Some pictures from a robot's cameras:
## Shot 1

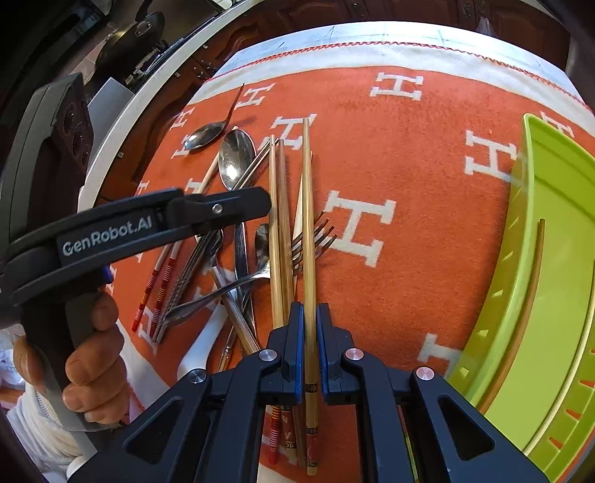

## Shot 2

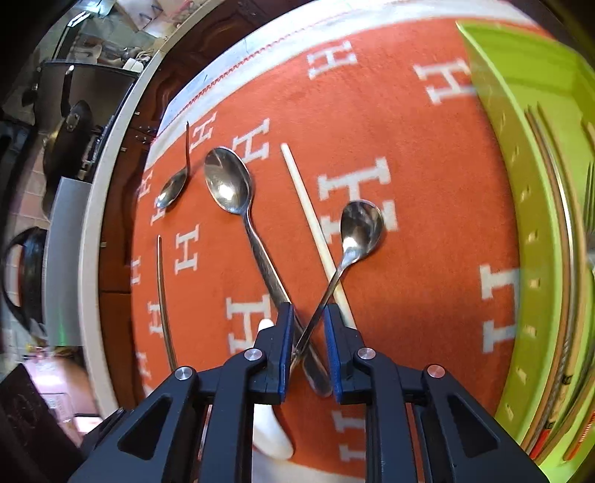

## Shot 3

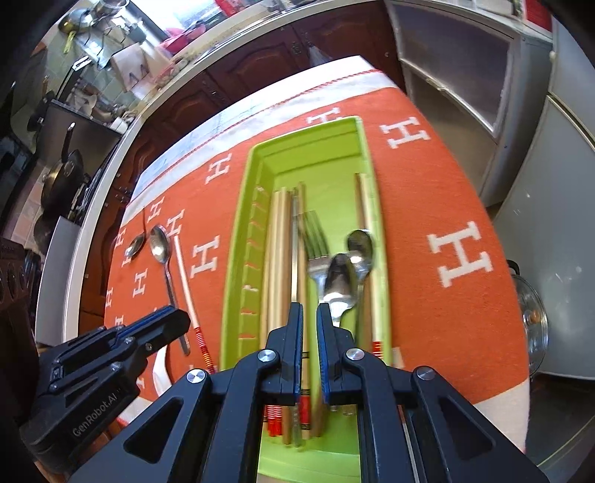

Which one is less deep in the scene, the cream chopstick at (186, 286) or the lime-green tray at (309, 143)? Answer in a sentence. Pretty sure it's the lime-green tray.
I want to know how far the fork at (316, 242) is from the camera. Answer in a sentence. The fork at (316, 242) sits about 8 inches away.
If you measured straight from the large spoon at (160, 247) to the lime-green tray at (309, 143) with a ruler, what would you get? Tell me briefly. Estimated: 10 inches.
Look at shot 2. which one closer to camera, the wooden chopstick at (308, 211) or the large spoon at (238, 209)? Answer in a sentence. The nearer one is the wooden chopstick.
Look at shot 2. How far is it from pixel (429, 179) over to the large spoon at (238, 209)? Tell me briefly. About 5 inches apart.
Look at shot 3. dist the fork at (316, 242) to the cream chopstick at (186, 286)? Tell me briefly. Around 7 inches.
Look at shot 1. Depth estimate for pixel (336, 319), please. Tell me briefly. About 5 inches from the camera.
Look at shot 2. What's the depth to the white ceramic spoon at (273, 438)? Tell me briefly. Estimated at 5 inches.
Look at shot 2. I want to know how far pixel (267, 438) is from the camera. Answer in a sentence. It's roughly 5 inches from the lens.
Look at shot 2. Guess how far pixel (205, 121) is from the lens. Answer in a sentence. That's 9 inches.
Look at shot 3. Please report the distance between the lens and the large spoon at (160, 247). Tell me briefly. 11 inches or so.
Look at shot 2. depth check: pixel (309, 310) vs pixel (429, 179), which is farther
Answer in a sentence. Pixel (309, 310) sits farther back.
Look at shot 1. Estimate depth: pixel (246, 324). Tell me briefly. Looks like 6 inches.
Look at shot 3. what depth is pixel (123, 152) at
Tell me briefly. Around 22 inches.
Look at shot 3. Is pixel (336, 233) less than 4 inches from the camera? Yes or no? No.
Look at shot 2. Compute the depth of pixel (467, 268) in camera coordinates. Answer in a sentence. It's 4 inches away.
